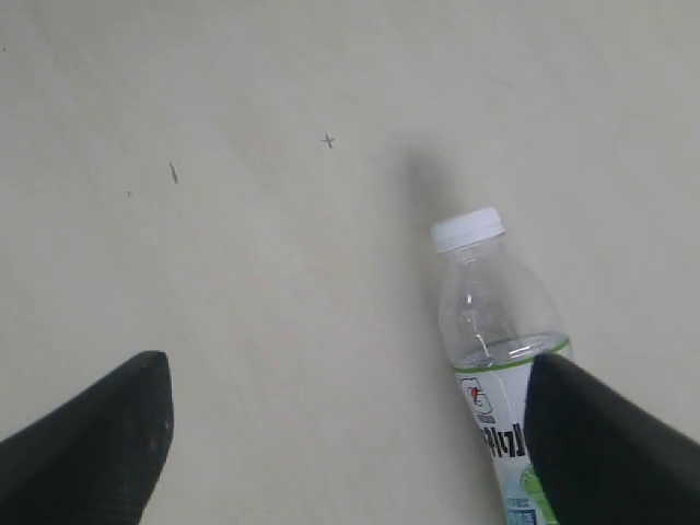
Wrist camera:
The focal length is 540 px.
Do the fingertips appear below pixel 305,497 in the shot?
No.
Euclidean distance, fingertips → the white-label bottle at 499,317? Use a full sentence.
The white-label bottle at 499,317 sits 200 millimeters from the gripper's fingertips.
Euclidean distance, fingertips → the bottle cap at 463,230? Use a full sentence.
The bottle cap at 463,230 sits 202 millimeters from the gripper's fingertips.
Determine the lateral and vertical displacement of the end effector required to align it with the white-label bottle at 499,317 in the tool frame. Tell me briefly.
Go 85 millimeters right and 72 millimeters down.
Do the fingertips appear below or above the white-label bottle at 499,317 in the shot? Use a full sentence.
The fingertips appear below the white-label bottle at 499,317 in the shot.
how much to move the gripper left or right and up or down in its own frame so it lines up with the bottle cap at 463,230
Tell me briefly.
Move the gripper 66 millimeters right and 28 millimeters down.
